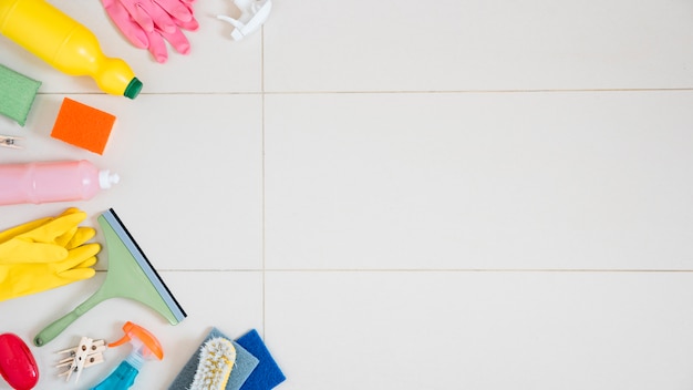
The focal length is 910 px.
How wide does the green squeegee located at (122, 280) measure? Report lengths in cm. Number only. Answer: 21
Could you tell me the width of the spray nozzle located at (141, 340)? Report lengths in cm. Number only. Answer: 3
Longest side of the squeegee handle located at (66, 320) — how long? Report lengths in cm. Number only. Answer: 14
Along the viewing direction, how far away is the orange sponge located at (83, 125)? Report lengths in cm. Number only. Answer: 146
